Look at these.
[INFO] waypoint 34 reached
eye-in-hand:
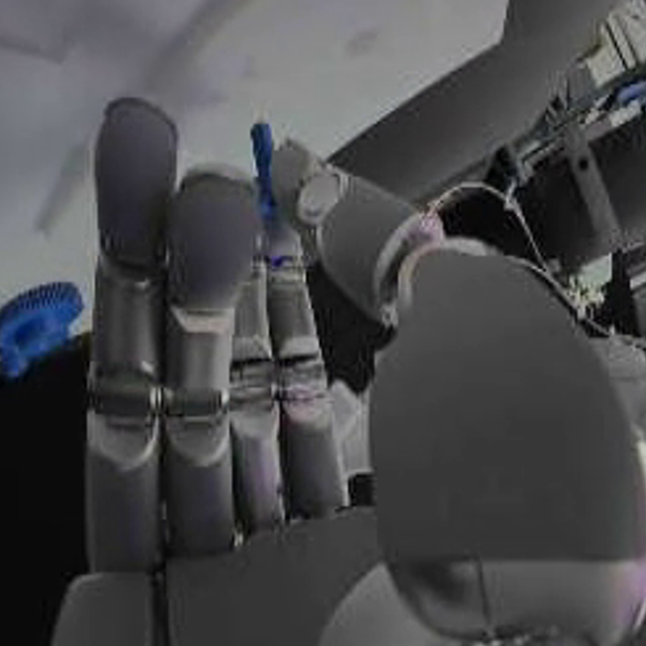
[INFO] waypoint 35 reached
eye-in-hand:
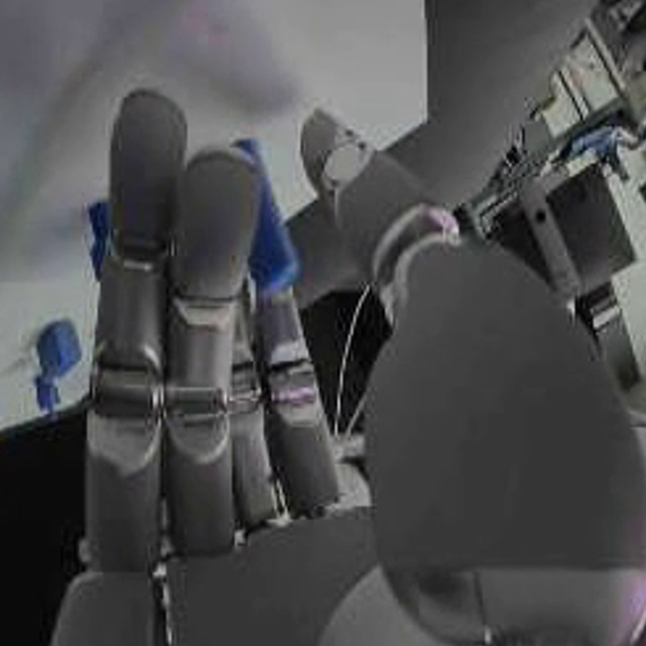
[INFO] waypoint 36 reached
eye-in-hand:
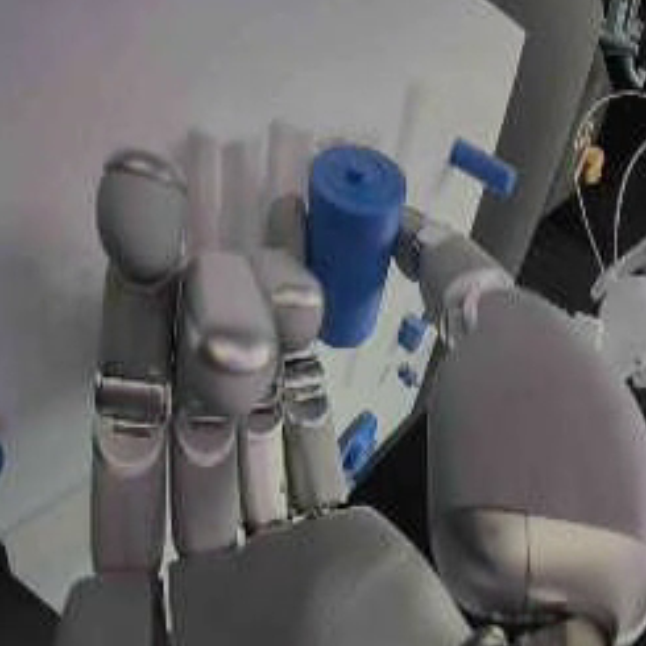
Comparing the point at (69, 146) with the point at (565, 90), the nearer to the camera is the point at (69, 146).
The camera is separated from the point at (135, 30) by 7.7 centimetres.
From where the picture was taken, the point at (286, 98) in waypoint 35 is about 11.8 centimetres away.
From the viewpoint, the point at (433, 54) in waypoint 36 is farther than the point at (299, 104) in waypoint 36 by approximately 3.8 centimetres.
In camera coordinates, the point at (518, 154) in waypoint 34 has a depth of 98.0 centimetres.
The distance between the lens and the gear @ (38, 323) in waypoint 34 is 18.2 centimetres.
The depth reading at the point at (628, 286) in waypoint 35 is 248.3 centimetres.
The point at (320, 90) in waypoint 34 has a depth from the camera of 15.9 centimetres.
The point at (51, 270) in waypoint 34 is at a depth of 16.6 centimetres.
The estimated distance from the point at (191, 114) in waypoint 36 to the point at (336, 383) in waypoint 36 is 18.3 centimetres.
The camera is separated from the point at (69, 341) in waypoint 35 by 14.7 centimetres.
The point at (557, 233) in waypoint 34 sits 103.4 centimetres from the camera.
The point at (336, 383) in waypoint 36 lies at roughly 25.3 centimetres from the camera.
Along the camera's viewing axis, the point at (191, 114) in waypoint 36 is 10.0 centimetres out.
